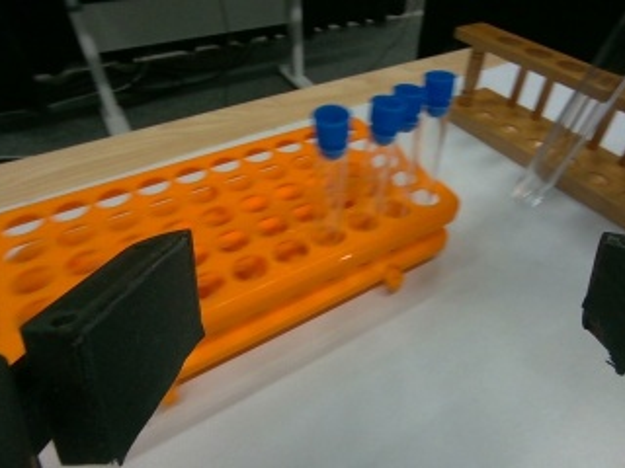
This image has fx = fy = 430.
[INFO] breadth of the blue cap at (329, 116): 0.5 inches.
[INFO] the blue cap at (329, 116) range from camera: 6.9 inches.
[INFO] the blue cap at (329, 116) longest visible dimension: 0.9 inches.
